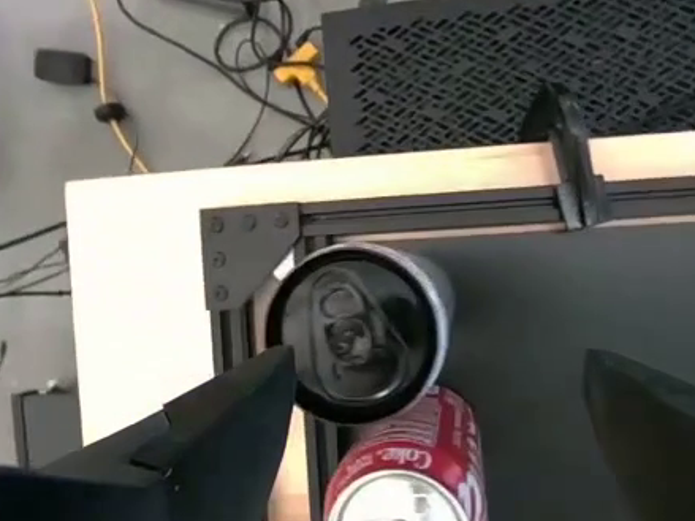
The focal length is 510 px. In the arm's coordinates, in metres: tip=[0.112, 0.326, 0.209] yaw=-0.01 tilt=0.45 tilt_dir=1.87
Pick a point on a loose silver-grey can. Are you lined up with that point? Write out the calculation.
Loose silver-grey can: pixel (355, 336)
Going straight down, the gripper lands at: (448, 358)
Gap right in the picture: about -0.027 m
Gap up in the picture: about 0.007 m
Picture right, in the arm's axes = (cos(yaw), sin(yaw)) = (cos(-0.01), sin(-0.01)) = (1.000, -0.010)
Picture up, in the arm's axes = (-sin(yaw), cos(yaw)) = (0.010, 1.000)
Move = gap right * picture right + gap up * picture up = -0.027 * (1.000, -0.010) + 0.007 * (0.010, 1.000) = (-0.027, 0.007) m
Goal = tip + move = (0.112, 0.326) + (-0.027, 0.007) = (0.085, 0.333) m
Length of the move = sqrt((-0.027)^2 + 0.007^2) = 0.028 m
Lined up (within 0.02 m)? 0.028 >= 0.02, so no
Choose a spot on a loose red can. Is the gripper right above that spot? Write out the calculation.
Loose red can: pixel (396, 493)
Going straight down, the gripper lands at: (448, 358)
Gap right in the picture: about -0.020 m
Gap up in the picture: about -0.051 m
Picture right, in the arm's axes = (cos(yaw), sin(yaw)) = (cos(-0.01), sin(-0.01)) = (1.000, -0.010)
Picture up, in the arm's axes = (-sin(yaw), cos(yaw)) = (0.010, 1.000)
Move = gap right * picture right + gap up * picture up = -0.020 * (1.000, -0.010) + (-0.051) * (0.010, 1.000) = (-0.021, -0.051) m
Goal = tip + move = (0.112, 0.326) + (-0.021, -0.051) = (0.091, 0.275) m
Length of the move = sqrt((-0.021)^2 + (-0.051)^2) = 0.055 m
Lined up (within 0.02 m)? 0.055 >= 0.02, so no
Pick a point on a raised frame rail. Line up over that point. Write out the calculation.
Raised frame rail: pixel (673, 200)
Going straight down, the gripper lands at: (448, 358)
Gap right in the picture: about 0.116 m
Gap up in the picture: about 0.076 m
Picture right, in the arm's axes = (cos(yaw), sin(yaw)) = (cos(-0.01), sin(-0.01)) = (1.000, -0.010)
Picture up, in the arm's axes = (-sin(yaw), cos(yaw)) = (0.010, 1.000)
Move = gap right * picture right + gap up * picture up = 0.116 * (1.000, -0.010) + 0.076 * (0.010, 1.000) = (0.117, 0.075) m
Goal = tip + move = (0.112, 0.326) + (0.117, 0.075) = (0.229, 0.401) m
Length of the move = sqrt(0.117^2 + 0.075^2) = 0.139 m
Already lined up (within 0.02 m)? 0.139 >= 0.02, so no
